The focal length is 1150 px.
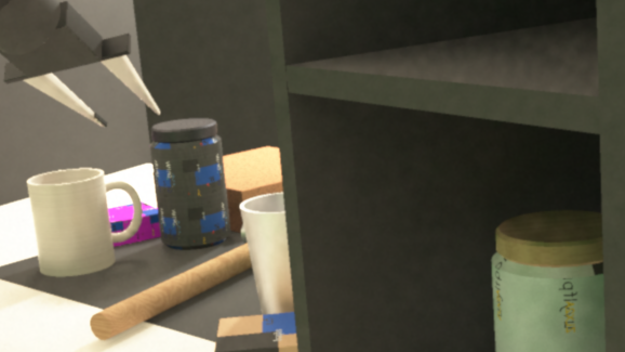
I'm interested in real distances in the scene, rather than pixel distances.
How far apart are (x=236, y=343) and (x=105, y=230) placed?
393mm

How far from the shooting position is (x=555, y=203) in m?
0.779

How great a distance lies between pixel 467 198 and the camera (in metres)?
0.735

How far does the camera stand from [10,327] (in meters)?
1.066

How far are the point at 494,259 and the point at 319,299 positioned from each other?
0.110 m

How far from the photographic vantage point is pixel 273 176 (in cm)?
137.2

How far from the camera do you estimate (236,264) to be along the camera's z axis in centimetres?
114.5

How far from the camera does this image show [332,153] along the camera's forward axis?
0.672 meters

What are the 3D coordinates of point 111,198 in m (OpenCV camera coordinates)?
(-0.270, 0.031, 1.568)

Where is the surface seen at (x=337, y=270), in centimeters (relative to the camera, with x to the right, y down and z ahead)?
(1.5, 5.6, 68.5)

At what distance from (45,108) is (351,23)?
1.043 m

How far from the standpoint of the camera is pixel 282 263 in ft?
3.088

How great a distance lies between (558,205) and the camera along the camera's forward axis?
2.563 ft
